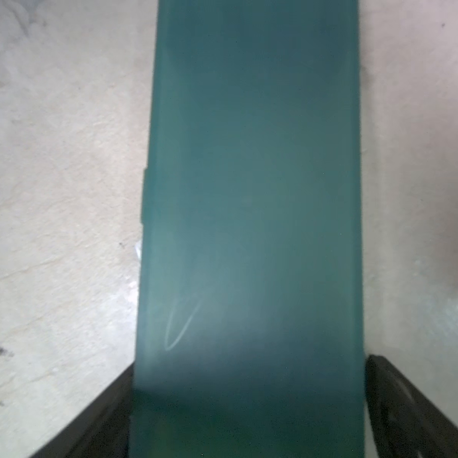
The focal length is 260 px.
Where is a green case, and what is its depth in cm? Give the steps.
Pixel: (265, 62)
Opposite edges: (144, 228), (360, 228)
Size in pixels = 360 − 144 = 216 px
True size ≈ 8.7 cm
Distance = focal length × true size / size in pixels = 260 × 8.7 / 216 = 10.5 cm
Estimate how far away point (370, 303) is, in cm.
10.0
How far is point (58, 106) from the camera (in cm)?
11.6
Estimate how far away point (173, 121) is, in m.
0.107
